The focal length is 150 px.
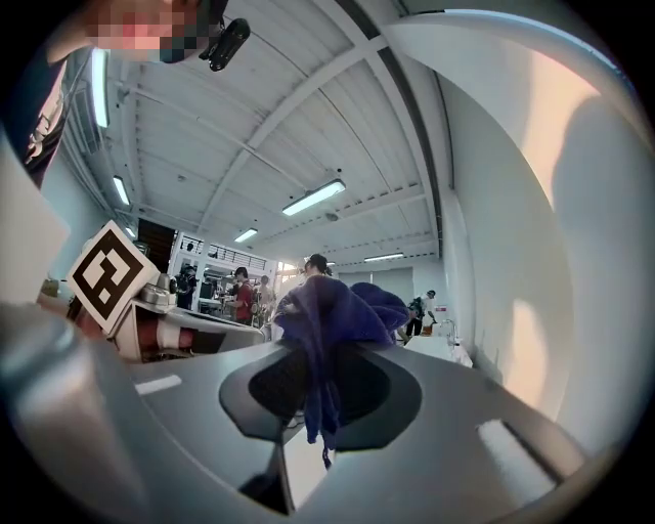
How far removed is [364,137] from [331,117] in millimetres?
481

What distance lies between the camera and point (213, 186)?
239.0cm

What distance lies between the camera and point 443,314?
2.116 metres

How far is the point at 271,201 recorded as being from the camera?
114.40 inches

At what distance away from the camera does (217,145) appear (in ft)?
5.360

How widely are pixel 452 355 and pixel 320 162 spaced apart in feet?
8.542

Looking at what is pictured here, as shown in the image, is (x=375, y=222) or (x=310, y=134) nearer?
(x=310, y=134)

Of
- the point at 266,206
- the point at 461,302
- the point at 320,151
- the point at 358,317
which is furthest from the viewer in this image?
the point at 266,206

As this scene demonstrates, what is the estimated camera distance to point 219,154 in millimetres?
1770

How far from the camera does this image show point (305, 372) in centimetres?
9.5

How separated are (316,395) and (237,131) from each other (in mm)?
2473

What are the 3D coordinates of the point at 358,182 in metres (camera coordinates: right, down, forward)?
(0.570, -1.305, 2.337)

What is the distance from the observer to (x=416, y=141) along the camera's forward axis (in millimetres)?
1310

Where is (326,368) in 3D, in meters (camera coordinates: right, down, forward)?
(0.002, 0.073, 0.096)

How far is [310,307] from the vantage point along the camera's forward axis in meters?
0.100

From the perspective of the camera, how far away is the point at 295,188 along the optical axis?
8.442 feet

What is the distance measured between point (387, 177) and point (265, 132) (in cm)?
180.5

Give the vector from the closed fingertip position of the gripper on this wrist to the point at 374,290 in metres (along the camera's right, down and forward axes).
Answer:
(0.044, -0.033, 0.005)

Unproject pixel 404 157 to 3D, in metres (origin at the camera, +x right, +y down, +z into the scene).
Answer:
(1.104, -1.443, 1.748)

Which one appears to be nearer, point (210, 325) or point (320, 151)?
point (210, 325)

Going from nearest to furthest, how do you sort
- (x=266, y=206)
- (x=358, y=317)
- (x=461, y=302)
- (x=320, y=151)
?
1. (x=358, y=317)
2. (x=461, y=302)
3. (x=320, y=151)
4. (x=266, y=206)

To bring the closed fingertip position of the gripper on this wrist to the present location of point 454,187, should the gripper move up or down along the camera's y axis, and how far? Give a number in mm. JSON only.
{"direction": "up", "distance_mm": 1008}

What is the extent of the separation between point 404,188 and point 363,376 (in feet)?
9.460

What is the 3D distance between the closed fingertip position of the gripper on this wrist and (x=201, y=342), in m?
0.100

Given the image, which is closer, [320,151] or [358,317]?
[358,317]

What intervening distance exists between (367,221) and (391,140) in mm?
1862

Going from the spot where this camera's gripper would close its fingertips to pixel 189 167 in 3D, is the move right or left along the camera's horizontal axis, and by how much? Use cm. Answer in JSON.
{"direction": "left", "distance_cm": 221.6}
